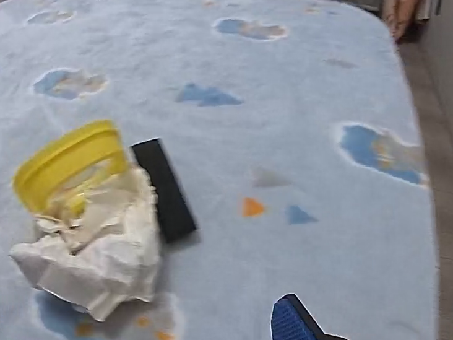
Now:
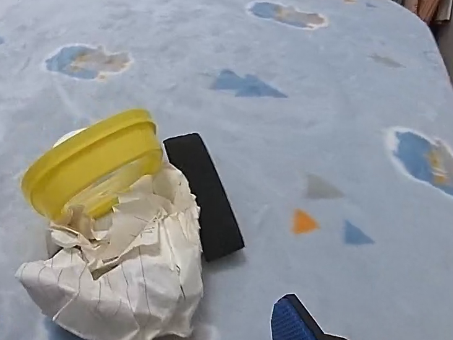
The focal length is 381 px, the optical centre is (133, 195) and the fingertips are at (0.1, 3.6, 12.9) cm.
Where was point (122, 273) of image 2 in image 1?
[93, 248]
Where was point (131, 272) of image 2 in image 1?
[99, 246]
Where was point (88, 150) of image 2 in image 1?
[65, 153]
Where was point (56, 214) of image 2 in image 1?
[42, 207]
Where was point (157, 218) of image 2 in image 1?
[122, 206]
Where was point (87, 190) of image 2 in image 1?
[66, 185]
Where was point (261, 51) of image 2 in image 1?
[223, 64]
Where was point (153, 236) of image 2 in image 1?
[117, 219]
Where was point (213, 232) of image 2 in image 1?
[171, 218]
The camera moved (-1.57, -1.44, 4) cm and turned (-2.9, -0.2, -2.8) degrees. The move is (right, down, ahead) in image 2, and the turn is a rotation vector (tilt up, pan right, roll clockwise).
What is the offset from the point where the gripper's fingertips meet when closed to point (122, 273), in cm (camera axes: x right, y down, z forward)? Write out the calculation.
Match in image 1: (93, 248)
Lens distortion: small
Corrected for the turn = (93, 248) rotated by (2.9, 0.2, 2.8) degrees = (93, 226)
Disparity in y = 226 − 273 = -47 px
Pixels from centre = 226 − 195 = 31 px
Depth = (focal length × move down − pixels from centre × move ahead) ÷ disparity = (381 × (-1.44) − 31 × 4) ÷ (-47) = (-548.64 − 124) ÷ (-47) = -672.64 ÷ (-47) = 14.3 cm
Right of the camera = (x − centre x) × depth ÷ focal length = (122 − 133) × 14.3 ÷ 381 = -0.4 cm
Down from the camera = (y − centre y) × depth ÷ focal length = (273 − 195) × 14.3 ÷ 381 = 2.9 cm
From the fingertips = (right, down, depth) − fingertips = (-0.4, 2.9, 14.3) − (0.1, 3.6, 12.9) = (-0.5, -0.7, 1.4) cm
Is that point where the fingertips would close? no
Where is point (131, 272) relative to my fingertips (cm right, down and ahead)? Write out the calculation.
Match in image 1: (99, 246)
Lens distortion: small
Corrected for the turn = (99, 246) rotated by (2.9, 0.2, 2.8) degrees = (99, 225)
Disparity in y = 225 − 272 = -47 px
Pixels from centre = 225 − 195 = 30 px
Depth = (focal length × move down − pixels from centre × move ahead) ÷ disparity = (381 × (-1.44) − 30 × 4) ÷ (-47) = (-548.64 − 120) ÷ (-47) = -668.64 ÷ (-47) = 14.2 cm
Right of the camera = (x − centre x) × depth ÷ focal length = (131 − 133) × 14.2 ÷ 381 = -0.1 cm
Down from the camera = (y − centre y) × depth ÷ focal length = (272 − 195) × 14.2 ÷ 381 = 2.9 cm
From the fingertips = (right, down, depth) − fingertips = (-0.1, 2.9, 14.2) − (0.1, 3.6, 12.9) = (-0.2, -0.7, 1.3) cm
Is that point where the fingertips would close? maybe
